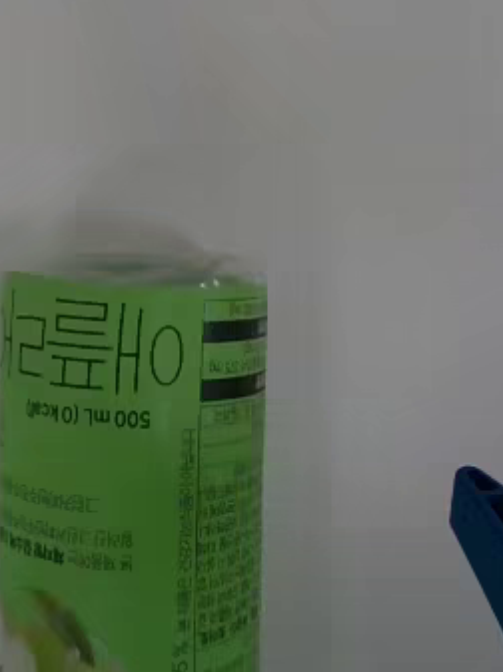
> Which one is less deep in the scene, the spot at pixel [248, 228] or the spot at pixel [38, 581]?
The spot at pixel [38, 581].
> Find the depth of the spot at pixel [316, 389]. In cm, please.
Approximately 22.9 cm.
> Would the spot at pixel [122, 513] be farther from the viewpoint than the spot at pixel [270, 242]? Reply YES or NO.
NO.
